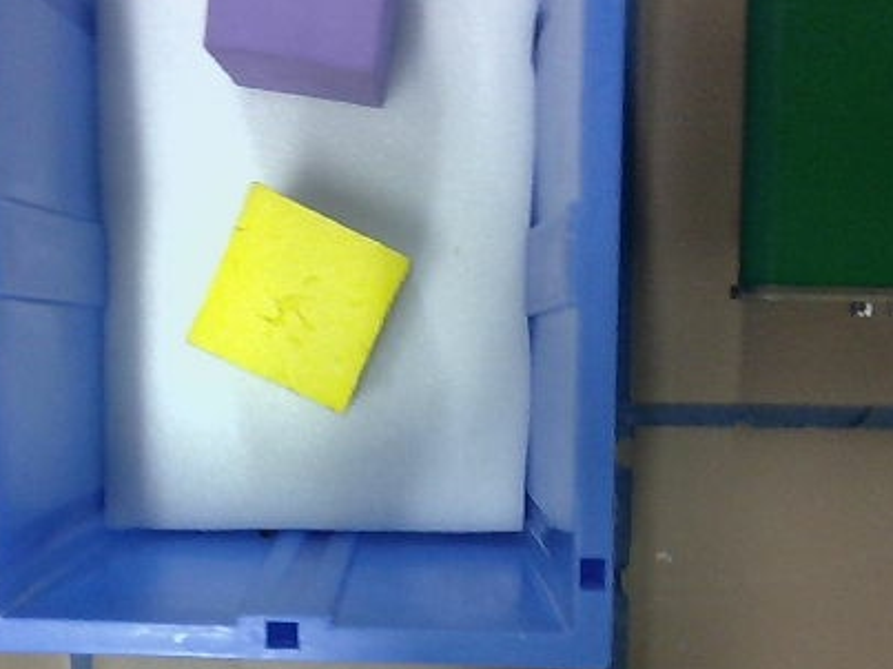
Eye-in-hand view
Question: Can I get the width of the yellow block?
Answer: ~0.059 meters

